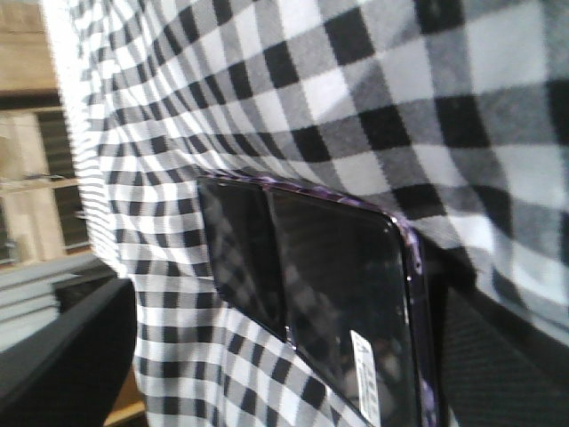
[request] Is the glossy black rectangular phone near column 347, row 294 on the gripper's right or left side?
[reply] right
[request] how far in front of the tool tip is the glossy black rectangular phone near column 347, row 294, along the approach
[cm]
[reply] 0.8 centimetres
